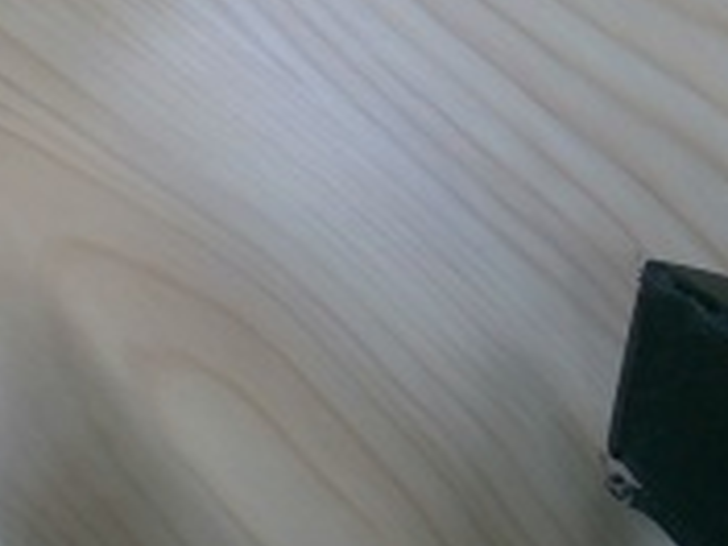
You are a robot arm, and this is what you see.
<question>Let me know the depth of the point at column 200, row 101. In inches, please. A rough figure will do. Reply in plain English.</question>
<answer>Estimated at 6 inches.</answer>
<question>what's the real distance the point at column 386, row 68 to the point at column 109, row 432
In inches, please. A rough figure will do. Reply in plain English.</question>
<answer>Roughly 3 inches in a straight line.</answer>
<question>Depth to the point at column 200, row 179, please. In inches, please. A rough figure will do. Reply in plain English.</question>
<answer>About 5 inches.</answer>
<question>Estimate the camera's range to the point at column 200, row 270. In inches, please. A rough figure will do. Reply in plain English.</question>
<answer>About 5 inches from the camera.</answer>
